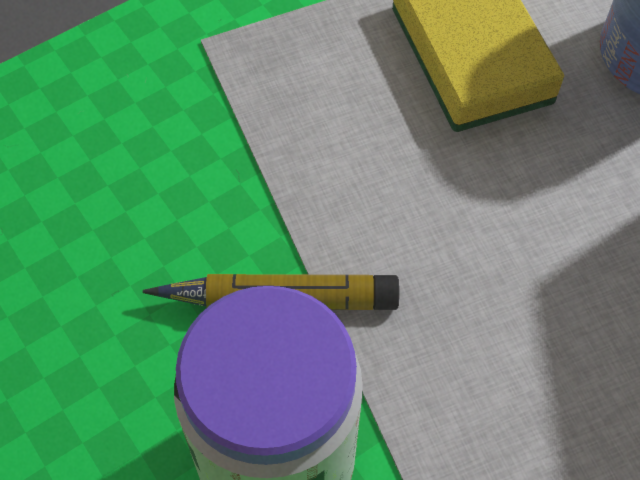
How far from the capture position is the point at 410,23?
0.564 m

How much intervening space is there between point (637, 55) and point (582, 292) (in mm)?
132

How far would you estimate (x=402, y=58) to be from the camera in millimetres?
573

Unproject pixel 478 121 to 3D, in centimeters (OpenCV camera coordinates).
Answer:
(8.5, -6.3, 54.5)

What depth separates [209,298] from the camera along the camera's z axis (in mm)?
484

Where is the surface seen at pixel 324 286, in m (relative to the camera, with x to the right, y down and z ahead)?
(0.002, 0.022, 0.484)

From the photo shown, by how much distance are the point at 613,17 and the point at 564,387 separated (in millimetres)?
203

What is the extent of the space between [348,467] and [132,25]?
0.299 metres

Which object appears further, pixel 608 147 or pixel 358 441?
pixel 608 147

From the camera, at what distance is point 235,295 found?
14.88 inches

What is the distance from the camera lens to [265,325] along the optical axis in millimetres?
372

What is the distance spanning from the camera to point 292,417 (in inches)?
13.98

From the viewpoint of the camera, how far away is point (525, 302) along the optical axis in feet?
1.639

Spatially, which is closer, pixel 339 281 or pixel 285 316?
pixel 285 316

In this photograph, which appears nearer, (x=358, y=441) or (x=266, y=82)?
(x=358, y=441)

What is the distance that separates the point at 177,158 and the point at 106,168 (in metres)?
0.038

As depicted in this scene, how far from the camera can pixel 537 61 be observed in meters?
0.540

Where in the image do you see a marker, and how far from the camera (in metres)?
[315, 285], 0.485 metres
